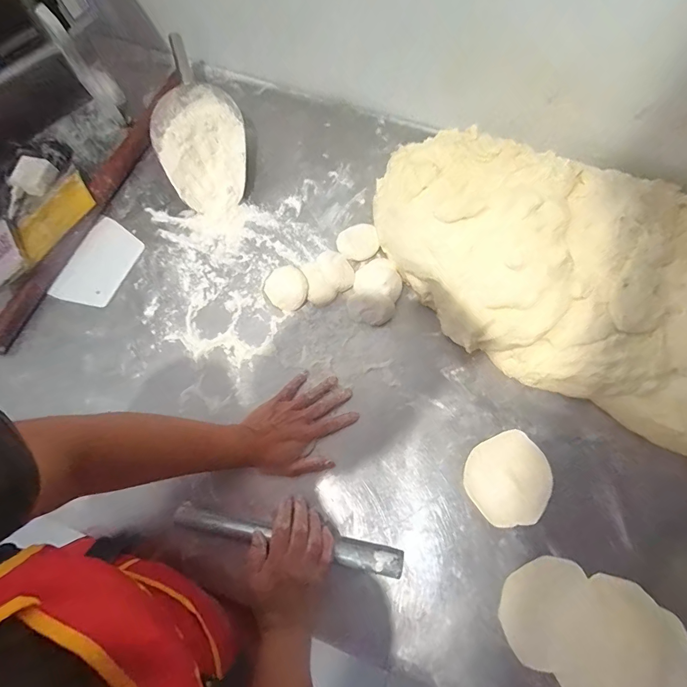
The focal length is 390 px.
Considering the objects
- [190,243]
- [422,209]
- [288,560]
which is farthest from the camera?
[190,243]

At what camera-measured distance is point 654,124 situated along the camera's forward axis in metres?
0.548

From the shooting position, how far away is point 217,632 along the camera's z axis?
0.396 meters

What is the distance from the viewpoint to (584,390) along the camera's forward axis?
0.503 metres

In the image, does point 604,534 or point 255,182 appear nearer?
point 604,534

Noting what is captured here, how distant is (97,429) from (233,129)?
503mm

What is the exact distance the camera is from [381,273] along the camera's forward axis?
582mm

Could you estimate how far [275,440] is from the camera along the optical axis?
19.79 inches

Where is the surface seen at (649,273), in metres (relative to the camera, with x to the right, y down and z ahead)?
(0.372, -0.085, 0.468)

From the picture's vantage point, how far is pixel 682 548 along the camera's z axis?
1.647 ft

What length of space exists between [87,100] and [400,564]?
88.5 centimetres

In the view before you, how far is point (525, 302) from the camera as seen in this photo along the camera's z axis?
1.592 ft

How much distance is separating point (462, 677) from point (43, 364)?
0.695 metres

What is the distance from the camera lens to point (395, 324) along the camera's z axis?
579 millimetres

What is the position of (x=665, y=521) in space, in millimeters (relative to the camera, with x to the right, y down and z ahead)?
(425, 235, 509)

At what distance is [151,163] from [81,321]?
0.304 m

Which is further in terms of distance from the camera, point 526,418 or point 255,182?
point 255,182

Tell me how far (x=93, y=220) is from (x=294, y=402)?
0.461 meters

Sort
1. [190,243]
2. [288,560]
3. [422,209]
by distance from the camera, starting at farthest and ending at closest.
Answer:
[190,243] > [422,209] > [288,560]

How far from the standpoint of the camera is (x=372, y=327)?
579 millimetres

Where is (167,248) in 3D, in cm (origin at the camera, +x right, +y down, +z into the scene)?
(-28.5, -15.4, 62.5)

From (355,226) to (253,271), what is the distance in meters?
0.177
